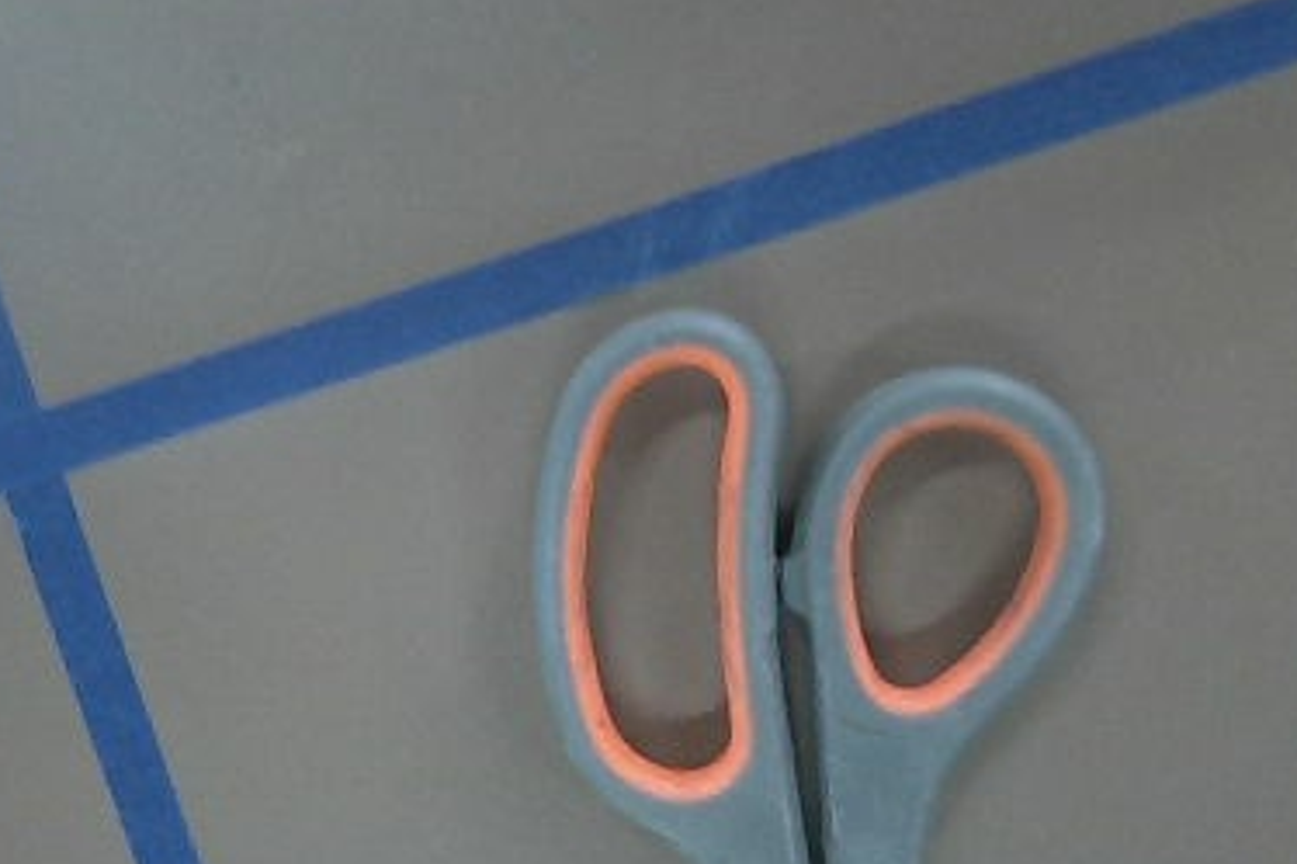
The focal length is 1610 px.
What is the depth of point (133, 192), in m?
0.237
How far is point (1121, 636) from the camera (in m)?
0.231
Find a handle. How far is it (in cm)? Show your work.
Pixel: (726, 810)
Opposite edges: (544, 683), (780, 667)
Size in pixels = sqrt((780 - 544)^2 + (683 - 667)^2) = 237 px
Physical size: about 3.4 cm
Distance from the camera = focal length * physical size / size in pixels = 1610 * 3.4 / 237 = 23.1 cm
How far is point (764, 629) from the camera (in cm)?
22.7
